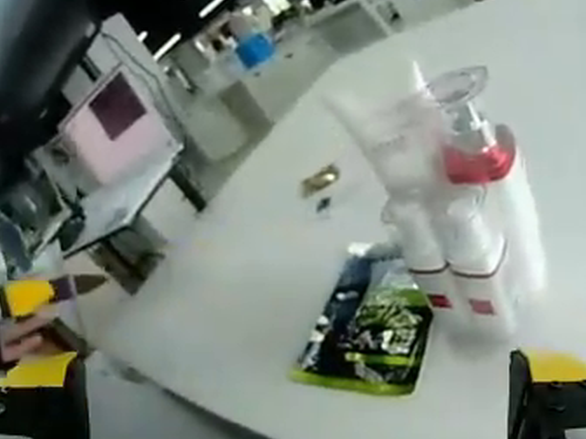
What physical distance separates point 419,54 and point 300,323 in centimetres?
73.5

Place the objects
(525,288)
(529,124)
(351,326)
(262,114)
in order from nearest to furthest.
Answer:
(525,288) < (351,326) < (529,124) < (262,114)

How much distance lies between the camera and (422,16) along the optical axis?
2062mm

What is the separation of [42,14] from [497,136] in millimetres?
806

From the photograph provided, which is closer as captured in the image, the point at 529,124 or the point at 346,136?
the point at 529,124

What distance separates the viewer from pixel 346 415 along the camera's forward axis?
24.6cm

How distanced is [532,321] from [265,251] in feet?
1.192

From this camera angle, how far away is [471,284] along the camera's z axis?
0.604ft

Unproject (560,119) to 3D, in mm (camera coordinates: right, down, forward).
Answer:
(308, -110, 330)

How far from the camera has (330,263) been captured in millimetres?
403

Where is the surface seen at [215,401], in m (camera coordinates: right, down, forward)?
(-0.077, 0.184, 0.333)

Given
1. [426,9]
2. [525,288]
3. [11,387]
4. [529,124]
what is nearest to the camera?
[11,387]

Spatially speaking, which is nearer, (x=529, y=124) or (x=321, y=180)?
(x=529, y=124)

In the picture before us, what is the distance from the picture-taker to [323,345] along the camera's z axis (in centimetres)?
31.3

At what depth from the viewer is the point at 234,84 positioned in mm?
3541

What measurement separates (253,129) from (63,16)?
344.5cm

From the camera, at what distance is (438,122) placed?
179 millimetres

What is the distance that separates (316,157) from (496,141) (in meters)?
0.507

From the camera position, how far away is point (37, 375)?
0.084m

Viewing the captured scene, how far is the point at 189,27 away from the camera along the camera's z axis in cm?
499.4

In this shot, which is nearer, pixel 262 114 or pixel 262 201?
pixel 262 201

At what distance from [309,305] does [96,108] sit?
74.2cm

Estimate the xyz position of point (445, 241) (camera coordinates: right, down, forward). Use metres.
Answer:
(0.079, 0.012, 0.180)
